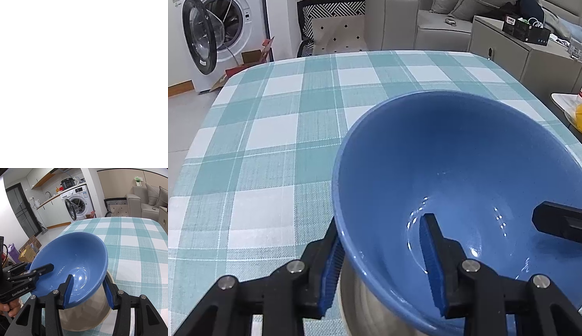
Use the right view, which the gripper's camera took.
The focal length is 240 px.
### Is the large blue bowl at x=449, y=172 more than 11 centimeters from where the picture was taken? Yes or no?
yes

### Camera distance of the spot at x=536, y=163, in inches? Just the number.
6.1

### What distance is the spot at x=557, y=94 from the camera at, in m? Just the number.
0.665

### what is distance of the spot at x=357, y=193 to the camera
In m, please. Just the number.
0.124

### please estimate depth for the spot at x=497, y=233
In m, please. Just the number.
0.167

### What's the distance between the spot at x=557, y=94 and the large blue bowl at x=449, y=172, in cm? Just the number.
82.4

